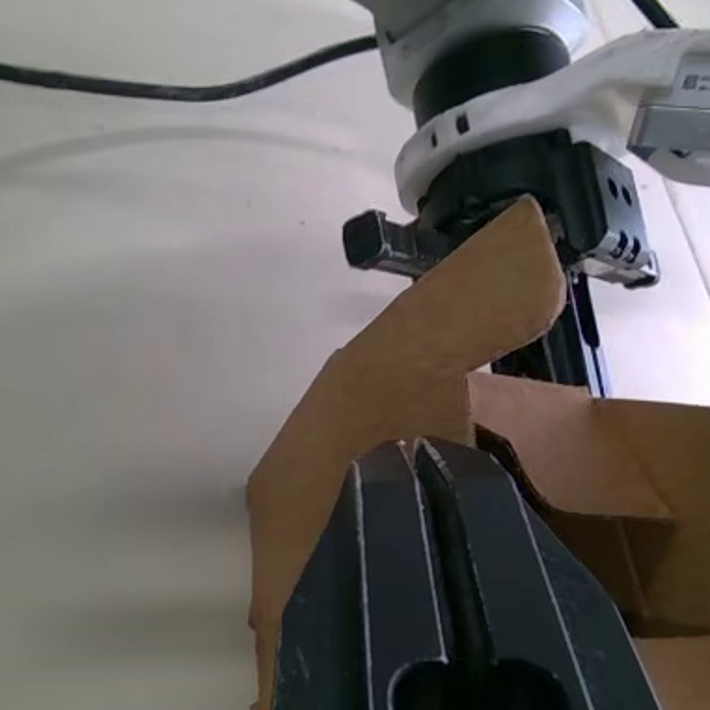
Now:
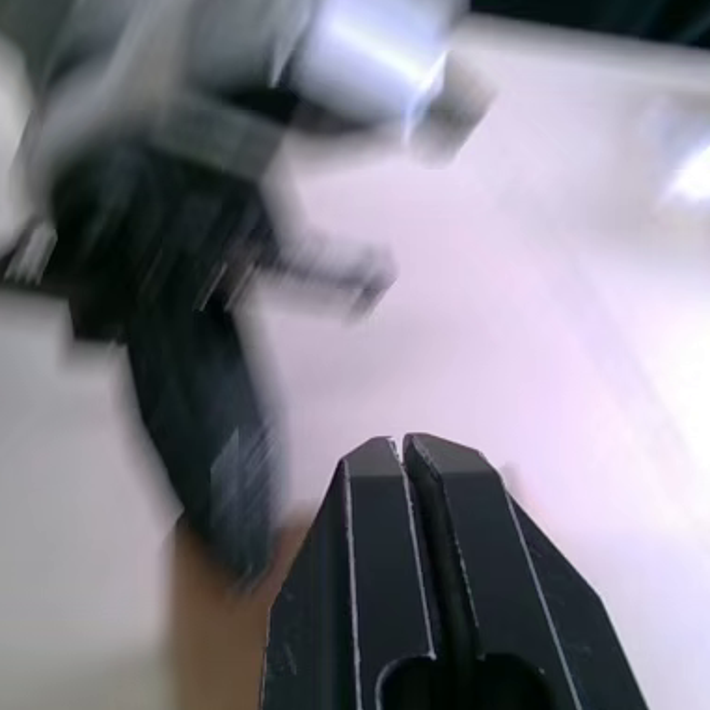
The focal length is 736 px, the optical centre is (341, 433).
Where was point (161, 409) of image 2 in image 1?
moved
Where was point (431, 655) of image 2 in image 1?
on the gripper
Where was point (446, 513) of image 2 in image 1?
on the gripper
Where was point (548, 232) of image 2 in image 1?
hidden
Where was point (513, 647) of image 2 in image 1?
on the gripper
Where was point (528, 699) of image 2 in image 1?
on the gripper
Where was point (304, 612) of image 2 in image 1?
on the gripper
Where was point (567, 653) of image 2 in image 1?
on the gripper
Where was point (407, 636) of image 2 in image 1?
on the gripper
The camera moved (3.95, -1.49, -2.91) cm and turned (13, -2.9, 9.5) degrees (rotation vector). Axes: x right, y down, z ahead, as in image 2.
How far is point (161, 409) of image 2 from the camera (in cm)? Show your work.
Same point in image 1: it moved, so can't triangulate
Depth ≈ 14.7 cm
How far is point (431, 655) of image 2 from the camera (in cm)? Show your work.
Same point in image 1: it moves with the camera, so can't triangulate
Depth ≈ 6.0 cm
